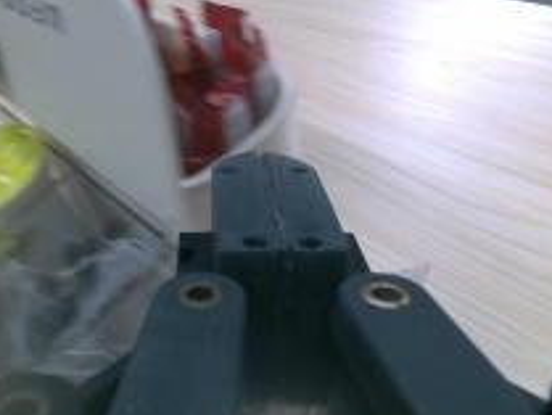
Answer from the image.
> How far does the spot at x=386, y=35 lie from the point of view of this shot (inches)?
~19.2in.
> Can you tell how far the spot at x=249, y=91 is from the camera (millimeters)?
~193mm.
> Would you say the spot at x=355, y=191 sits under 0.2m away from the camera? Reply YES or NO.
NO.
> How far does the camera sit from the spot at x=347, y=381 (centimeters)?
~7.9cm.
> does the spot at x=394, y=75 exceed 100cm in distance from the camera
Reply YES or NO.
NO.
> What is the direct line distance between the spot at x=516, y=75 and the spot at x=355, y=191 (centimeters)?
~16.0cm.
